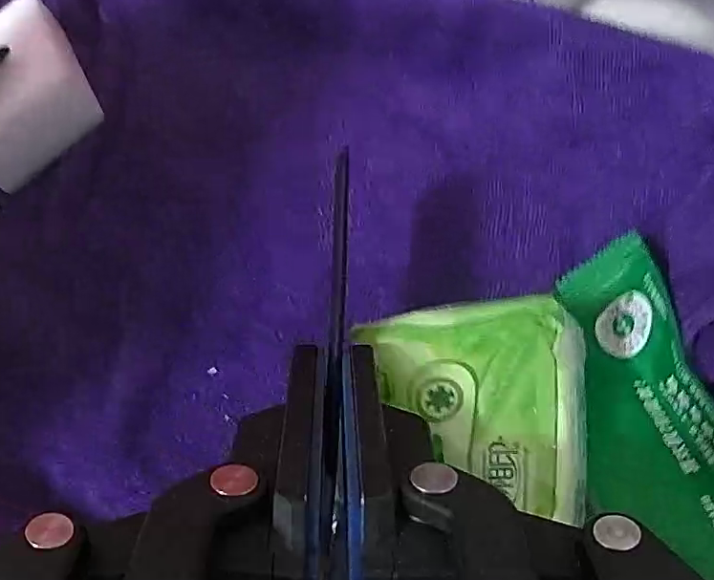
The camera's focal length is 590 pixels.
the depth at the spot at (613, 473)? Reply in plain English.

Maybe 0.113 m.

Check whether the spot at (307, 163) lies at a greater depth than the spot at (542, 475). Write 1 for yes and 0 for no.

1

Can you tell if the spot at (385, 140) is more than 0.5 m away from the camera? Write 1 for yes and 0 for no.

0

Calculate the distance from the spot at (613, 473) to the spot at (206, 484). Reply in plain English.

They're about 0.084 m apart.

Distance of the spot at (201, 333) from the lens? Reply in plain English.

The depth is 0.166 m.

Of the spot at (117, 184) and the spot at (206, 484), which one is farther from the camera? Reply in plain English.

The farther one is the spot at (117, 184).

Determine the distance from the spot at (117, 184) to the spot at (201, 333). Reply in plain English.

Looks like 0.068 m.

